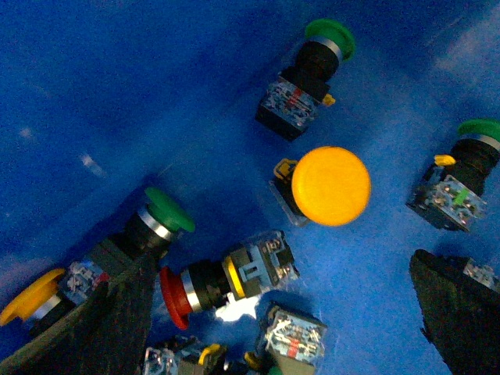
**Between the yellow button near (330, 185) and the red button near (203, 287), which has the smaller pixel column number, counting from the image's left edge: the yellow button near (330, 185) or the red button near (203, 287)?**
the red button

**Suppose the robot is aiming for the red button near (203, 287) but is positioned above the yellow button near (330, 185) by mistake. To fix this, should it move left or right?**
left

